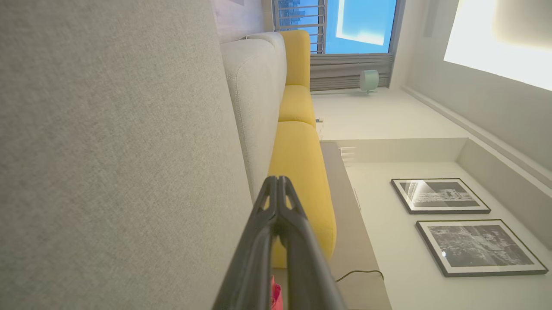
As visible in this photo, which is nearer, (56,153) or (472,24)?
(56,153)

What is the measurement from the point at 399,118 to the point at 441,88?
31.52 inches

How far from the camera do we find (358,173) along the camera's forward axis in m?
1.86

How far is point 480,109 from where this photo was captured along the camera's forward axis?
1952mm

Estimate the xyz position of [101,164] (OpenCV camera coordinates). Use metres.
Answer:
(-0.113, 0.011, 0.134)

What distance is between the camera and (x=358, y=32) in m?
2.89

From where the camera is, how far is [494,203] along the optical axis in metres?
1.51

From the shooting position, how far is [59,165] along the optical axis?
11.0 cm

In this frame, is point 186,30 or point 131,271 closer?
point 131,271

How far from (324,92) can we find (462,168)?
1.87 meters

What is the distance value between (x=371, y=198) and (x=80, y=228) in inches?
69.26

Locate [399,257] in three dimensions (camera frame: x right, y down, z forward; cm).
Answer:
(73.2, 64.8, 120.7)

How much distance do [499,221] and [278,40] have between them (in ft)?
6.90

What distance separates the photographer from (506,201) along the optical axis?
58.57 inches

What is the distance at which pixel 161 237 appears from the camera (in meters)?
0.19

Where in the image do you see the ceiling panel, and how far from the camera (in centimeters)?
(496, 39), 164.2 centimeters

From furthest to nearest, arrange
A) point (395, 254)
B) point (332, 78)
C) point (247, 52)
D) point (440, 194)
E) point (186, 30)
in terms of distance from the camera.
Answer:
1. point (332, 78)
2. point (440, 194)
3. point (395, 254)
4. point (247, 52)
5. point (186, 30)

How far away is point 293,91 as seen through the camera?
2.17 metres
